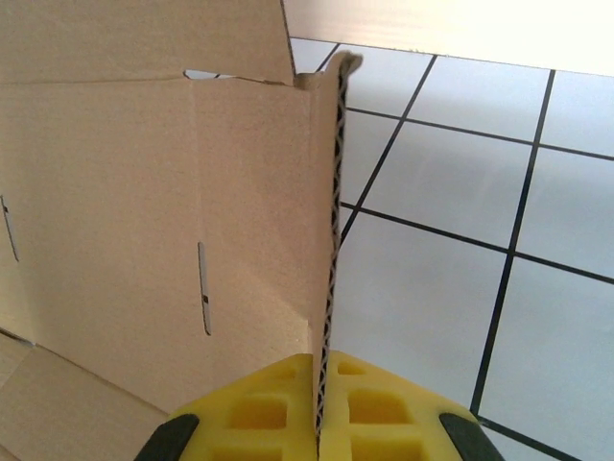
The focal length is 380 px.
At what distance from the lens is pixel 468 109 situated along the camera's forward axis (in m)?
0.306

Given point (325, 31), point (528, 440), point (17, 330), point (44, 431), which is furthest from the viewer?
point (325, 31)

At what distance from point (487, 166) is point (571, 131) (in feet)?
0.238

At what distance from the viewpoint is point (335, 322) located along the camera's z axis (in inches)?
8.63

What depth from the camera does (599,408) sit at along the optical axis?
0.175 metres

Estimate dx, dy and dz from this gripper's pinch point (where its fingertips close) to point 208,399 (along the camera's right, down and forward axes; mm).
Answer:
(-20, -5, -25)

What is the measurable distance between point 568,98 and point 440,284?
0.203m

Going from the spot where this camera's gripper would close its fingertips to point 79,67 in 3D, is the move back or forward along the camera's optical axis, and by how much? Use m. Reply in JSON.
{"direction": "forward", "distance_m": 0.036}

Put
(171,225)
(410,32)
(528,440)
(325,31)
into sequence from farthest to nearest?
(325,31)
(410,32)
(528,440)
(171,225)

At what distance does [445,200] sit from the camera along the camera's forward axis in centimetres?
25.7

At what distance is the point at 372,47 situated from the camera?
0.378 metres

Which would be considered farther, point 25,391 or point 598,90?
point 598,90

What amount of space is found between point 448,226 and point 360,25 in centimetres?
23.8

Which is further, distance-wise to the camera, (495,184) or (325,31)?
(325,31)

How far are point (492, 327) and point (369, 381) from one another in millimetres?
159

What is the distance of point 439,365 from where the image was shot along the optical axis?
196 millimetres

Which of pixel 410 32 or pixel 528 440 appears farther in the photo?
pixel 410 32

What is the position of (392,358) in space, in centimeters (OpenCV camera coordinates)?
(4.6, 6.6, 20.2)

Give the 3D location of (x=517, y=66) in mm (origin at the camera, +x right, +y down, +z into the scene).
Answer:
(184, -147, 328)

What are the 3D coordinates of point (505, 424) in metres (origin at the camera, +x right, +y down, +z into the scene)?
(0.094, 0.089, 0.177)

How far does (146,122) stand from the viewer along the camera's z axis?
0.127 metres

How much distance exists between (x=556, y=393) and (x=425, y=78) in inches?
10.56

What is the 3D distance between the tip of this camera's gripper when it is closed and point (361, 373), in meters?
0.019

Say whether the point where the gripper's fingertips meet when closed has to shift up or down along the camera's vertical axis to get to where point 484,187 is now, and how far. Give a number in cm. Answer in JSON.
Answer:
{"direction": "up", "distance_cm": 6.6}

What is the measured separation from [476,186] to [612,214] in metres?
0.081

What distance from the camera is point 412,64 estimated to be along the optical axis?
1.152ft

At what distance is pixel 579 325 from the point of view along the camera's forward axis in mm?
198
